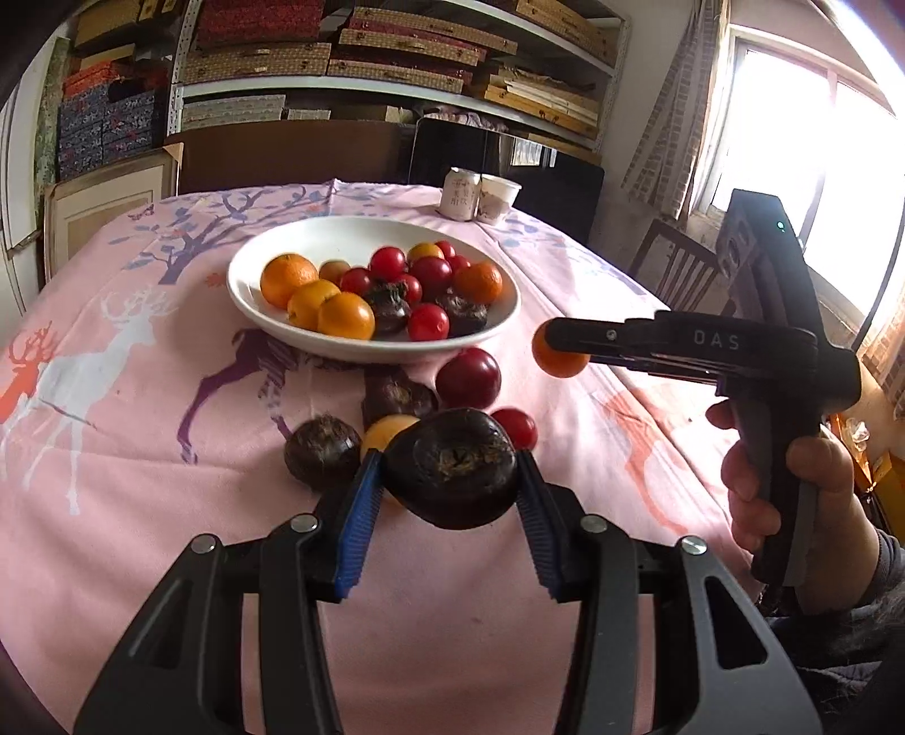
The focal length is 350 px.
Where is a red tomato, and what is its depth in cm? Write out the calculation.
Location: (518, 427)
Edges: (505, 407), (534, 448)
Size in the image = sqrt((534 - 505)^2 + (448 - 407)^2) = 50 px
Physical size ≈ 2.8 cm
Depth = focal length * physical size / size in the image = 350 * 2.8 / 50 = 19.6 cm
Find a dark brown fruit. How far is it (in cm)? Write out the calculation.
Location: (453, 467)
Edges: (403, 505), (508, 436)
Size in the image = sqrt((508 - 403)^2 + (505 - 436)^2) = 126 px
Physical size ≈ 4.2 cm
Depth = focal length * physical size / size in the image = 350 * 4.2 / 126 = 11.7 cm
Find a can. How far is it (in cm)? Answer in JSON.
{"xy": [461, 195], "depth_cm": 54.5}
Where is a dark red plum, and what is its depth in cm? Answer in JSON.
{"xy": [468, 377], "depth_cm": 20.1}
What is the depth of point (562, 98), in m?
1.163
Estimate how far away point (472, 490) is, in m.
0.102
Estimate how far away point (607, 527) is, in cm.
7.0
